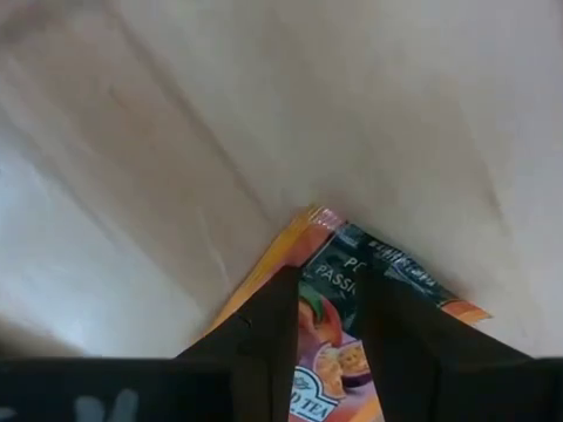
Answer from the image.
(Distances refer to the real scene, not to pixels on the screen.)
Tell me how far it is between the spot at x=21, y=142 and the spot at x=12, y=59. Round it. Say it as you would aloud.
Two centimetres

If I'm looking through this camera, how far away is the spot at x=21, y=142? Round it. Say it as you would aloud.
Nine centimetres

I'm wondering how far the spot at x=379, y=102 is from the spot at x=199, y=246. Round it. Say it as you would aloud.
Six centimetres

quick q: the spot at x=31, y=346 farther from cam than the spot at x=47, y=76? True or false?
True

What's the depth to the spot at x=379, y=102? Round it. Say it as you would aloud.
Eight centimetres

